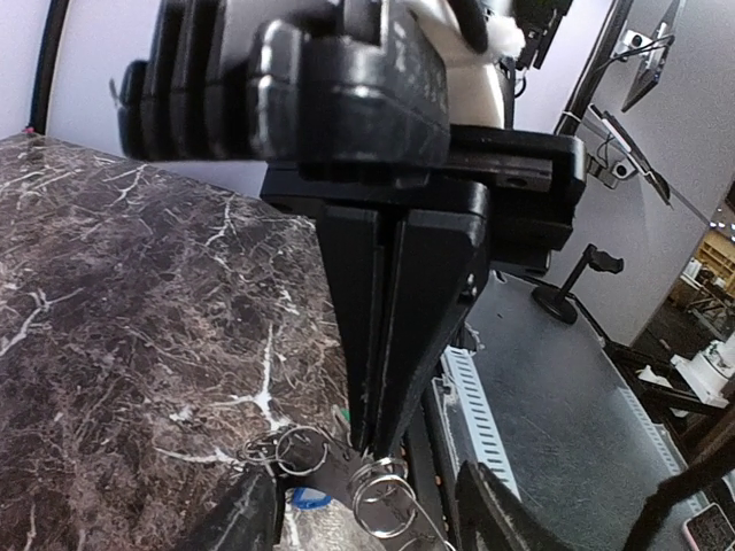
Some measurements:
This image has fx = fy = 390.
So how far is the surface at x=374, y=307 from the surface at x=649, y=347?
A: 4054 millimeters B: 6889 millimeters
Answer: A
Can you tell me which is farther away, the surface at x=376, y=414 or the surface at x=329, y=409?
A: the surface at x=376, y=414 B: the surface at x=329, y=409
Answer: B
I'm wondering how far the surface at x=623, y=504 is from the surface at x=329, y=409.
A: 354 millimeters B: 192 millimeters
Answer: A
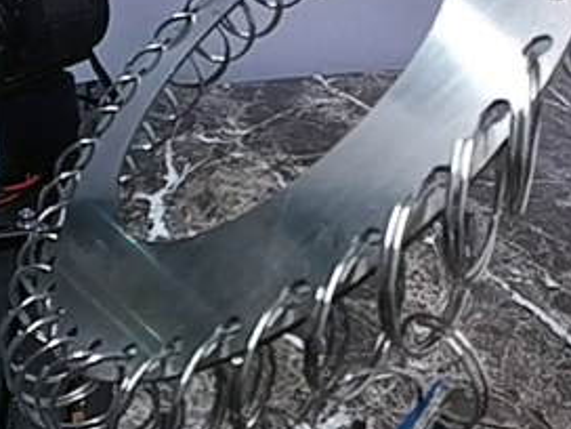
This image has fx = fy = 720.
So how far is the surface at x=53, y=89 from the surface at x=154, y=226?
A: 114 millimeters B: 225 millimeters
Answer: A
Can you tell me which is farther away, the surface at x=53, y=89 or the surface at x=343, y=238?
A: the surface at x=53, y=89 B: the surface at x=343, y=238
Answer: A
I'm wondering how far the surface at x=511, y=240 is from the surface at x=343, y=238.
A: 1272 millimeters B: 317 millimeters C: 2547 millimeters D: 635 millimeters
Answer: B
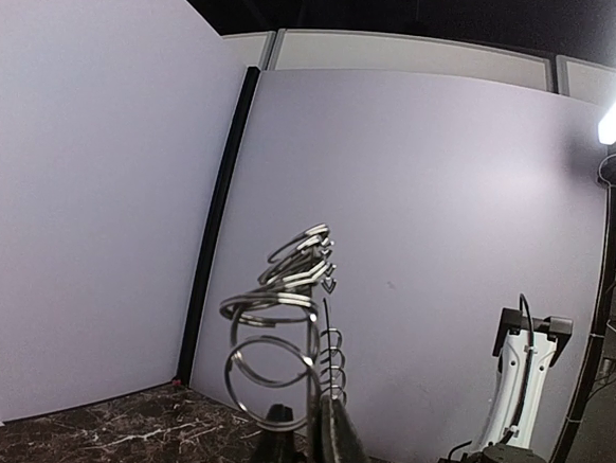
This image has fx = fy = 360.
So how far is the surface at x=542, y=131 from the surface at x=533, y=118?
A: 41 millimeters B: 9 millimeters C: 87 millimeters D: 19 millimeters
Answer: A
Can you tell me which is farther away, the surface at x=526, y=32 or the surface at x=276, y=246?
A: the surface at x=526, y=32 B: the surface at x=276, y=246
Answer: A
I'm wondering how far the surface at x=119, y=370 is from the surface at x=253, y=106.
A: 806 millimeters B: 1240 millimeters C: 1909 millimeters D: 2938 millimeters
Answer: A
